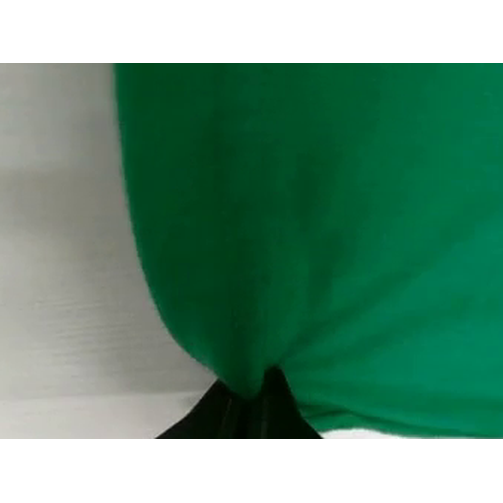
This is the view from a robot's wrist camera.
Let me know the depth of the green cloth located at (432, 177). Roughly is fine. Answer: Somewhere near 133 millimeters.
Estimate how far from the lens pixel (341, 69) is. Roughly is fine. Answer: 115 millimeters.
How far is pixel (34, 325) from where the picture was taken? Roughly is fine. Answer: It's 128 millimeters away.
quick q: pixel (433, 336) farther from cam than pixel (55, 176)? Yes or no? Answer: yes
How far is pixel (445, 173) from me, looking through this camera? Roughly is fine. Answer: The depth is 133 millimeters.
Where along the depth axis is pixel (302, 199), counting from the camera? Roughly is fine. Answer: About 133 millimeters from the camera.
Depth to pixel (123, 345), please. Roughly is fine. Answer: Depth: 135 millimeters.
